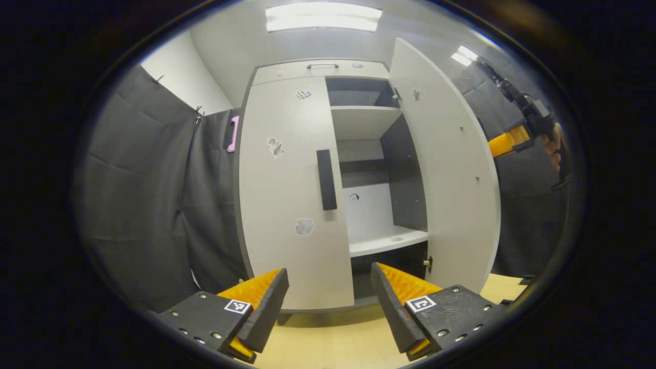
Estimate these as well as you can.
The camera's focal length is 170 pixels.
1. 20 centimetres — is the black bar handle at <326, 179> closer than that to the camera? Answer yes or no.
No
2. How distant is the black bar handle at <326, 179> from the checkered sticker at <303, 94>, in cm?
The distance is about 31.2 centimetres.
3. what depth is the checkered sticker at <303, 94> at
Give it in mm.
About 411 millimetres from the camera.
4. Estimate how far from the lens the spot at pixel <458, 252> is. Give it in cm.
Approximately 25.0 centimetres.
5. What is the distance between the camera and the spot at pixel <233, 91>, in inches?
Looks like 70.7 inches.
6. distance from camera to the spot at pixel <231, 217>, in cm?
I'd say 81.7 centimetres.
